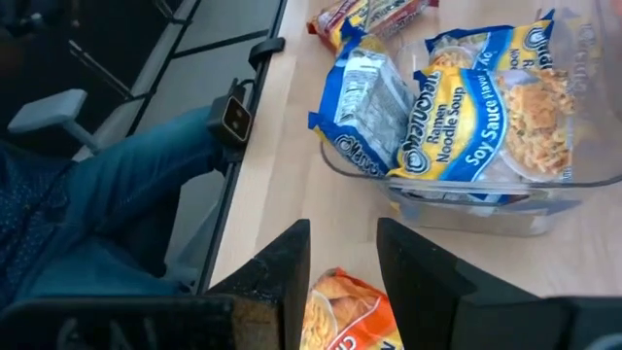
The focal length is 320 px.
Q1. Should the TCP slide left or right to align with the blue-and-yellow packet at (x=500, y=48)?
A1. right

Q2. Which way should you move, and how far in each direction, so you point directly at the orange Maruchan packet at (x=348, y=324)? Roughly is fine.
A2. right by 1 centimetre, down by 11 centimetres

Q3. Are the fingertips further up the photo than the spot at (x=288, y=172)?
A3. no

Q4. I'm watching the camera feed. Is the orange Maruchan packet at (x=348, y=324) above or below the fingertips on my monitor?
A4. below

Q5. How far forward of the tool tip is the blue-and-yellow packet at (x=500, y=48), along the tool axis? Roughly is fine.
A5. 21 centimetres

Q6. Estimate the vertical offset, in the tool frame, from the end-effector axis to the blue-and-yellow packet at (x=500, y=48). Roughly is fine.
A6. up by 7 centimetres

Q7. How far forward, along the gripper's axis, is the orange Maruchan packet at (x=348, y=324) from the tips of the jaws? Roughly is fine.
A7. 7 centimetres

